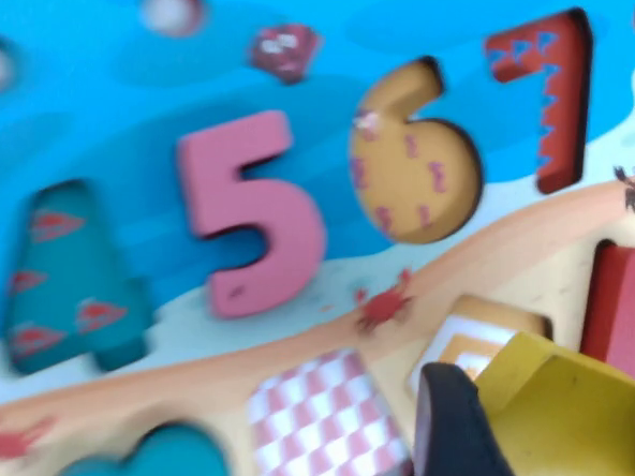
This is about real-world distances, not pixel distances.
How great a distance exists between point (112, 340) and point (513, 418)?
0.07 metres

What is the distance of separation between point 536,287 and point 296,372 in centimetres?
5.6

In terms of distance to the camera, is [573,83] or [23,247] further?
[573,83]

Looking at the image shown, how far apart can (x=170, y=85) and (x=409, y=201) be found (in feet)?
0.17

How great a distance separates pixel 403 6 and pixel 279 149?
0.130ft

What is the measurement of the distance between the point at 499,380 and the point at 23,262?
87mm

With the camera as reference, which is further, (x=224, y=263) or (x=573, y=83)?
(x=573, y=83)

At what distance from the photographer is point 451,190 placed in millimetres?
140

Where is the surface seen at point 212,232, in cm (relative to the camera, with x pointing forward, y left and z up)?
(12.1, 1.9, 0.1)

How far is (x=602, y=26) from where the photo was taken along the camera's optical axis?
0.486 feet

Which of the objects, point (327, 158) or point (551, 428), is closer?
point (551, 428)

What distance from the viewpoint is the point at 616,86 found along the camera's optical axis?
0.15 meters

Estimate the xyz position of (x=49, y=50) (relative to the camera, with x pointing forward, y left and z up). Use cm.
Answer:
(11.7, 4.8, 3.3)

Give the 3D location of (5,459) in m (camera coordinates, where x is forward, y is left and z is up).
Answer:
(0.120, 0.057, -0.041)

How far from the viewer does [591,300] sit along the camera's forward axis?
14.9 cm

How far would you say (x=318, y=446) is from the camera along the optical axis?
0.14 meters

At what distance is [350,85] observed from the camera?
132 mm

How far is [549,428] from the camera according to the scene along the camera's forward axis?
107mm

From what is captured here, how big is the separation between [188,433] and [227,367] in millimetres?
15

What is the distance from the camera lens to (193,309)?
0.414 feet

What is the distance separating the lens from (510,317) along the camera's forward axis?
0.470ft
